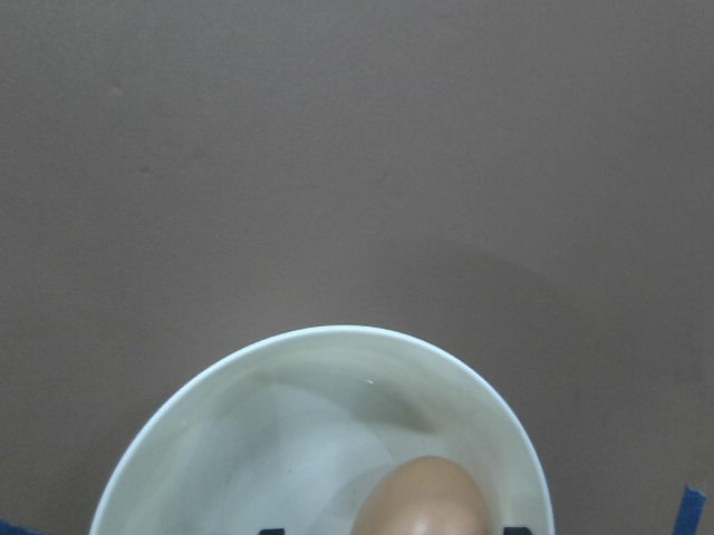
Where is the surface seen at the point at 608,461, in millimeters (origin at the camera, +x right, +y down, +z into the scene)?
(95, 73, 196)

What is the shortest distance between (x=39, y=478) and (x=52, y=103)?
0.377ft

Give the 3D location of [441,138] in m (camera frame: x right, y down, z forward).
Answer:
(0.031, -0.048, 0.189)

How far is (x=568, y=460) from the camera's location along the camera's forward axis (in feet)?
0.63

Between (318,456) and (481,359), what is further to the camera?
(481,359)

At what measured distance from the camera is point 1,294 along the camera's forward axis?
0.15 meters

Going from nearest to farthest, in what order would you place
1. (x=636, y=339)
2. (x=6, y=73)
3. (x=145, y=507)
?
1. (x=145, y=507)
2. (x=6, y=73)
3. (x=636, y=339)

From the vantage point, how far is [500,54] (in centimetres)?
19.7

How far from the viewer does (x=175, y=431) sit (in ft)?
0.47

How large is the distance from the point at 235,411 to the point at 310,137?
3.69 inches

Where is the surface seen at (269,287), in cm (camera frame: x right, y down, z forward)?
(-2.9, 0.5, 17.3)

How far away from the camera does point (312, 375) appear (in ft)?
0.54

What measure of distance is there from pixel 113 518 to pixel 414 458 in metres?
0.09

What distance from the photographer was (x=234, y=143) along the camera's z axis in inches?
6.81

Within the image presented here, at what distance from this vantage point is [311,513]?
162 millimetres

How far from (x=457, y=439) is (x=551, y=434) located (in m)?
0.05

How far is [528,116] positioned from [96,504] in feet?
0.65

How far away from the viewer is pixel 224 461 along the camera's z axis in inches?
6.13

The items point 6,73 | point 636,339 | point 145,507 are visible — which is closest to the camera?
point 145,507

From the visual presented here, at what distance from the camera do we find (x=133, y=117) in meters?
0.17

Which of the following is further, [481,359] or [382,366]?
[481,359]

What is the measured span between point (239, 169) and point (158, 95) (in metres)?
0.04

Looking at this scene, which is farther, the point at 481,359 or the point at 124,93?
the point at 481,359
